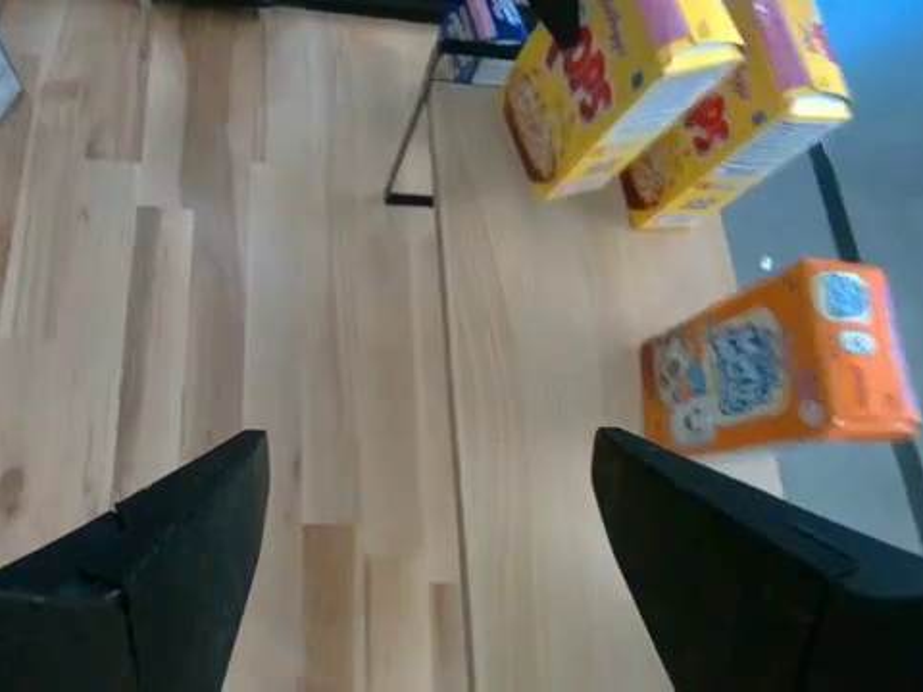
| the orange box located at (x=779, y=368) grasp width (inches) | 2.8 |
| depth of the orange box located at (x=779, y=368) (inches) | 10.5 |
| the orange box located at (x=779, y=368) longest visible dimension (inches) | 5.0 |
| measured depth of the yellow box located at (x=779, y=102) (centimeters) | 28.9 |
